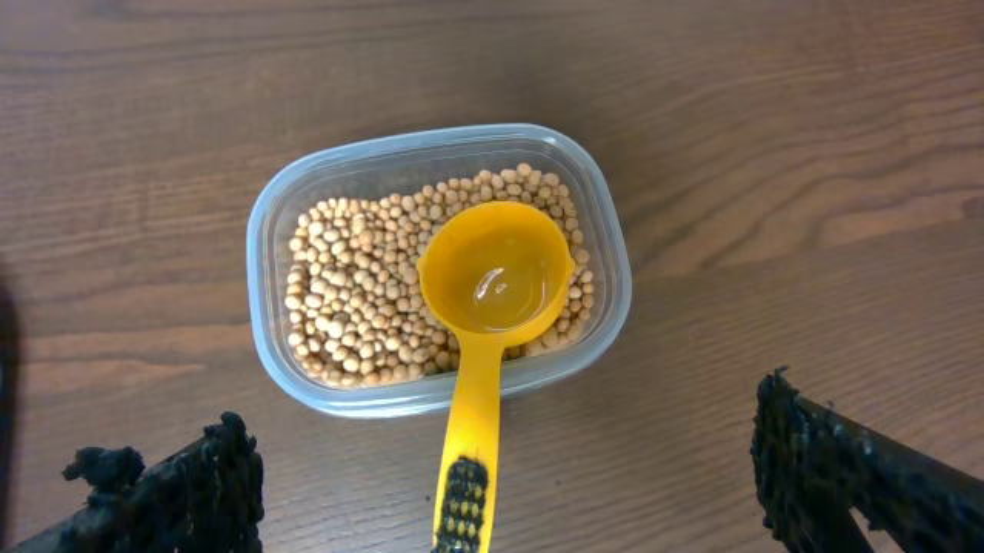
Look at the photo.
offset from gripper axis to the bowl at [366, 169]:
6 centimeters to the left and 2 centimeters up
jaw tips to the bowl forward along the gripper's axis:
16 centimeters
the yellow scoop from gripper fingertips:
15 centimeters
